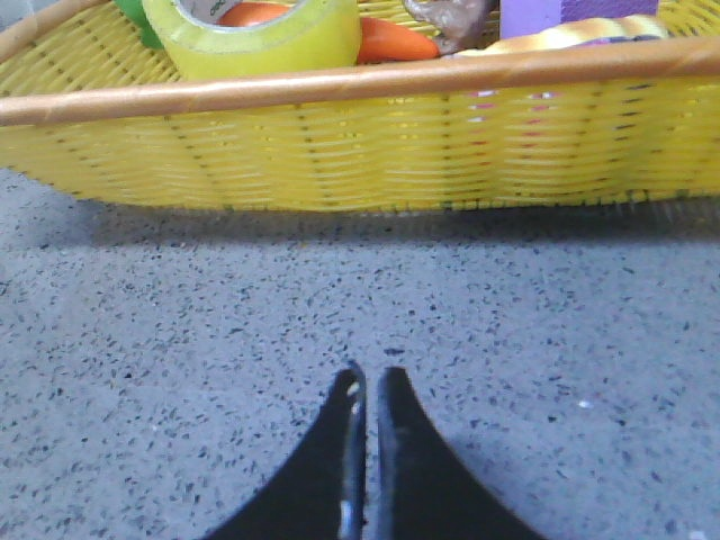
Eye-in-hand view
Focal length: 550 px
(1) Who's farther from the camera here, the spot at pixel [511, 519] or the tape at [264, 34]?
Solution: tape at [264, 34]
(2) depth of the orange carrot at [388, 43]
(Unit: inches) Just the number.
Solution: 12.9
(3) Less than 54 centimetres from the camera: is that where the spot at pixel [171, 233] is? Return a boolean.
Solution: true
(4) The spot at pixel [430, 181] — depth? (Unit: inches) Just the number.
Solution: 7.9
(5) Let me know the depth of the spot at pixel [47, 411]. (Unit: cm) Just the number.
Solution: 17.3
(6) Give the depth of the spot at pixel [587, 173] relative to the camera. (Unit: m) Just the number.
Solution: 0.190
